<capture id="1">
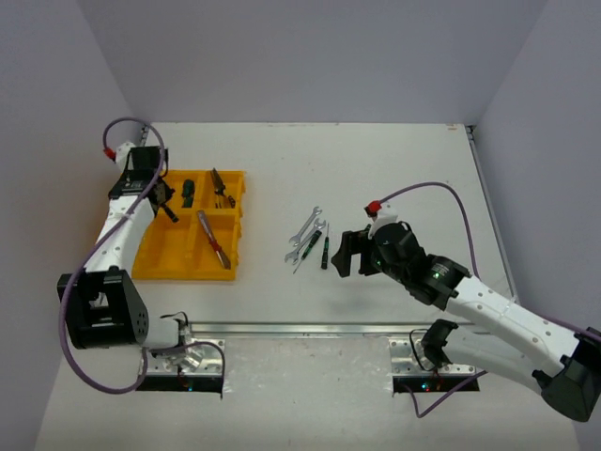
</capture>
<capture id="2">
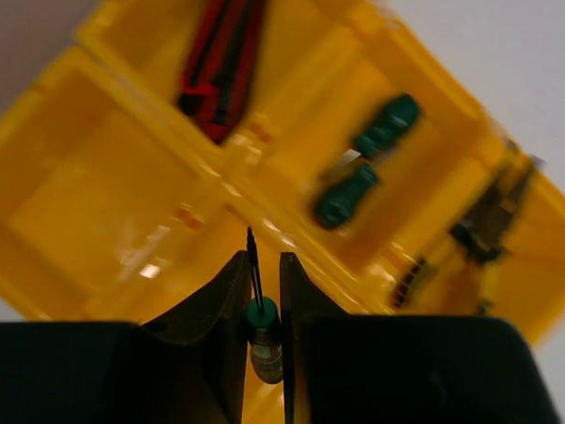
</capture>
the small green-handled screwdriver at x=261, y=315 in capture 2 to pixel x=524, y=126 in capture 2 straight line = 12.8 inches
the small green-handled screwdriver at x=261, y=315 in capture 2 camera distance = 4.4 inches
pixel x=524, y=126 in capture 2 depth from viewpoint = 12.7 inches
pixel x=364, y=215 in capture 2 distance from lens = 12.0 inches
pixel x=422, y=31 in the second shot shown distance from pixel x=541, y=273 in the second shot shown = 8.7 inches
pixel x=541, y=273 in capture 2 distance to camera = 10.9 inches
